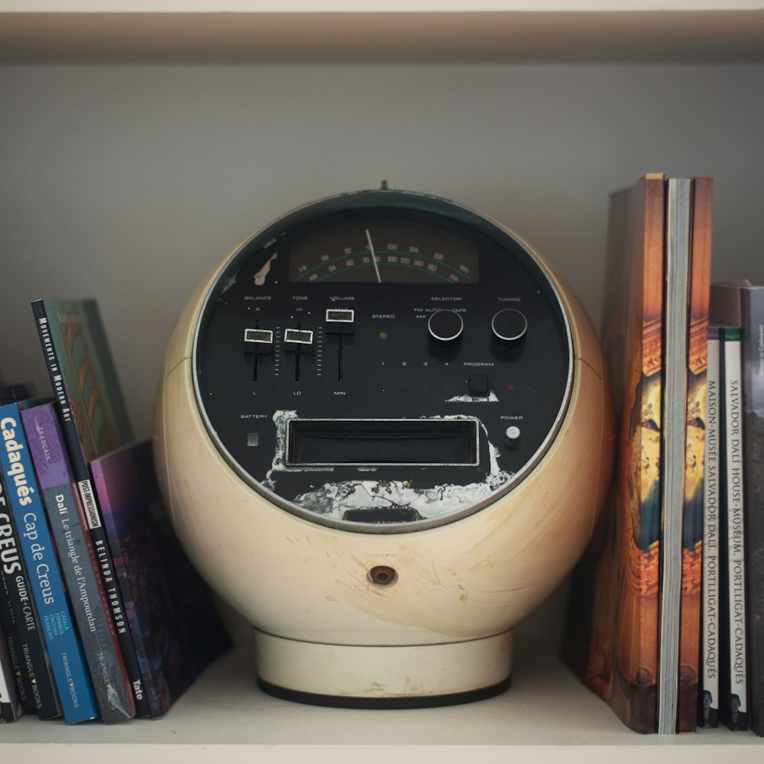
Tell me how far into the scene the point at 603,454 sits, measured from the camera. Use centimeters. Just the number.
=> 82.8
What's the distance from my viewpoint to the book seen at 634,488? Use centimeters. Just the number.
=> 79.7
How much is the distance from the white pedestal base seen at 383,671 to the book seen at 634,488? Use centimeters. Just the number.
=> 17.5
distance camera the black circular control panel seen at 382,360
Use centimeters. Just the number.
=> 83.7
Tell me the distance from the viewpoint to the hardcover art book seen at 649,461. Use centimeters. Just the number.
=> 78.8
Quick one: depth of the dial needle pointer seen at 373,256? Use centimeters. Just the number.
=> 87.3
distance from the black circular control panel seen at 382,360 to the hardcover art book seen at 649,461? Use centimeters. Just the number.
=> 16.3
100 cm: is the spherical radio seen at 384,444 farther than that from the camera? Return a boolean.
=> false
